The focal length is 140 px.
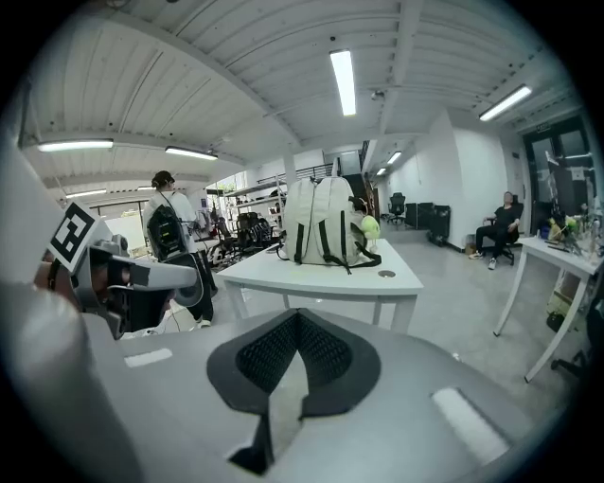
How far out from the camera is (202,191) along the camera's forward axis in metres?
4.39

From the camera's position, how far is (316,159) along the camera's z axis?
4.75 meters

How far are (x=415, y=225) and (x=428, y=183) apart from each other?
115.7 centimetres

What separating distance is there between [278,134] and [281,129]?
0.49 meters

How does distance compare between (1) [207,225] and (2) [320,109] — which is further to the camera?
(1) [207,225]

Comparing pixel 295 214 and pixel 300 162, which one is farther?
pixel 300 162

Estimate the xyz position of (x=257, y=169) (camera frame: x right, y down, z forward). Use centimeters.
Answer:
(-150.0, -239.2, 433.3)

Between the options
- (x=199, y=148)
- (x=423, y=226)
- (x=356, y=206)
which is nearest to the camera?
(x=356, y=206)

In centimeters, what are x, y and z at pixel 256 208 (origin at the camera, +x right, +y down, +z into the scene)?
(-136.0, -96.8, 403.9)

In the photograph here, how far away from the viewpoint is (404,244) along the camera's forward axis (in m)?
2.93

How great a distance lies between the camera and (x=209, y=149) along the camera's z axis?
8.297ft

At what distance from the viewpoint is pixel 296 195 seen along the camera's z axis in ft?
2.13

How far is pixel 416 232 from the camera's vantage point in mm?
3052

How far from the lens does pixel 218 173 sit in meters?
3.97

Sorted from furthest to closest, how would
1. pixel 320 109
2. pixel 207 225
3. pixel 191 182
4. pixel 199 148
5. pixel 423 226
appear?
1. pixel 207 225
2. pixel 191 182
3. pixel 423 226
4. pixel 199 148
5. pixel 320 109

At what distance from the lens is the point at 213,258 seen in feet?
8.58

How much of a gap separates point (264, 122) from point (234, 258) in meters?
2.92

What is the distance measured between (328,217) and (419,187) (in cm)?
432.5

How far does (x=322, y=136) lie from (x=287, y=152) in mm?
979

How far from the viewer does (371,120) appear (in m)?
2.39

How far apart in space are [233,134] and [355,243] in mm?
3293

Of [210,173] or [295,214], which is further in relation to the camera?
[210,173]

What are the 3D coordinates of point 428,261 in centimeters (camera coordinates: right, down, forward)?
(208.9, 34.3, 189.8)
